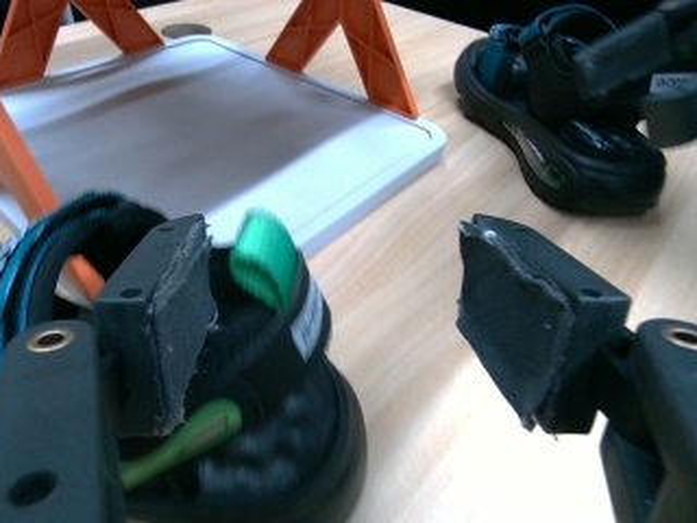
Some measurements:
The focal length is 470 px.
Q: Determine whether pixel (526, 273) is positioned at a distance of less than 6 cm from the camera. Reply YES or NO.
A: NO
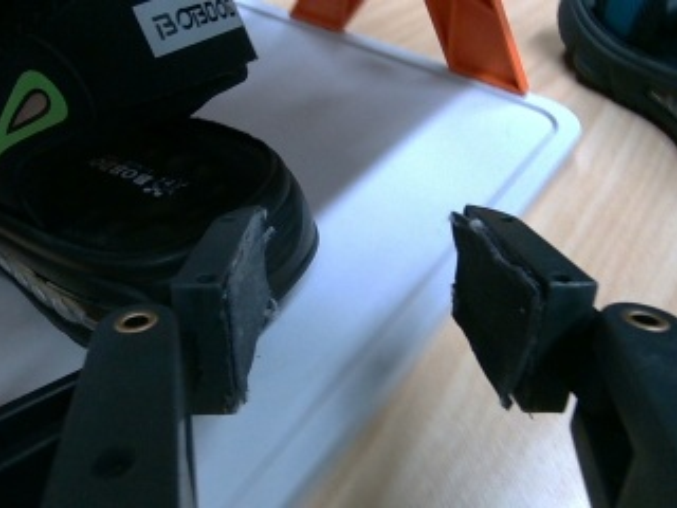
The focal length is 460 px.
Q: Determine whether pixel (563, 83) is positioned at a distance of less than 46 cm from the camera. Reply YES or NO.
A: YES
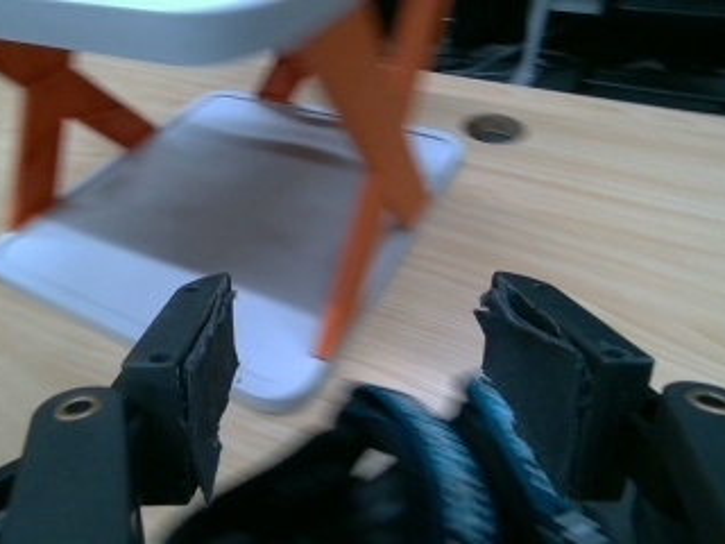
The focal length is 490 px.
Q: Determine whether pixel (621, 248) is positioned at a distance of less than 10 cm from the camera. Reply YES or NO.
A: NO
